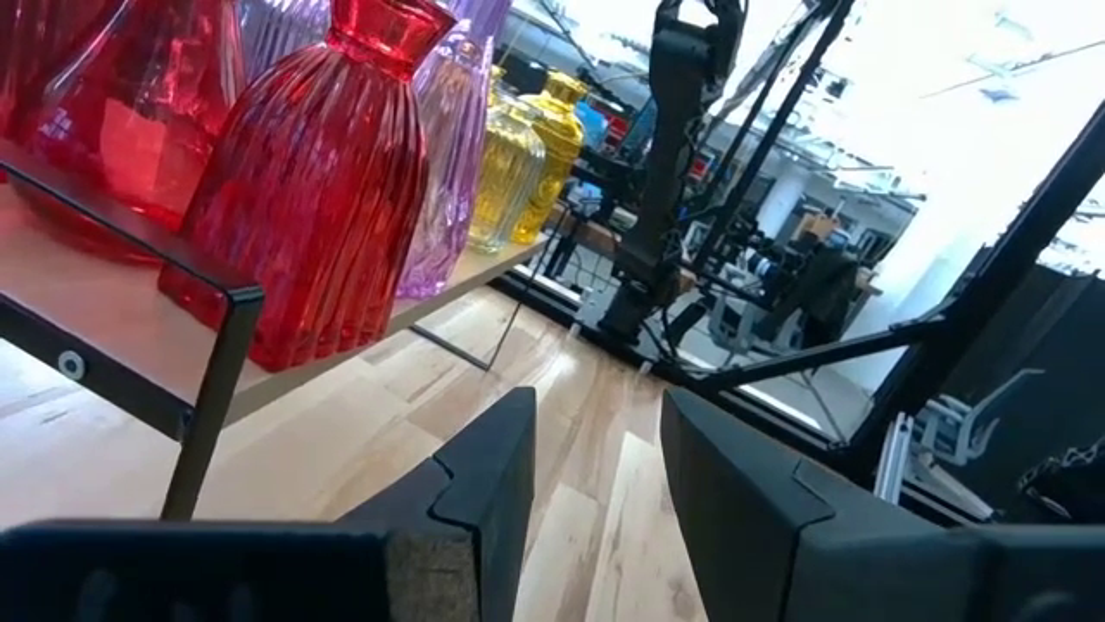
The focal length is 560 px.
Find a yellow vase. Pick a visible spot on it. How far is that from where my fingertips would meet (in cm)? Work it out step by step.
Where the fingertips would meet: pixel (607, 413), depth ≈ 11.0 cm
Yellow vase: pixel (558, 126), depth ≈ 39.5 cm
Forward = object depth - fingertip depth = 39.5 - 11.0 = 28.5 cm
Right of the fingertips ≈ -0.8 cm
Down from the fingertips ≈ -15.2 cm
Distance = √(forward² + right² + down²) = √(28.5² + (-0.8)² + (-15.2)²) = 32.3 cm
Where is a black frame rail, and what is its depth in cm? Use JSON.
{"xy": [190, 422], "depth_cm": 13.5}
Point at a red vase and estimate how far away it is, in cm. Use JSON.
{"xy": [304, 206], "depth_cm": 15.5}
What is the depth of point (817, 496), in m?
0.064
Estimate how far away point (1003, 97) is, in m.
3.826
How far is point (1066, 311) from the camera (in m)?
3.235
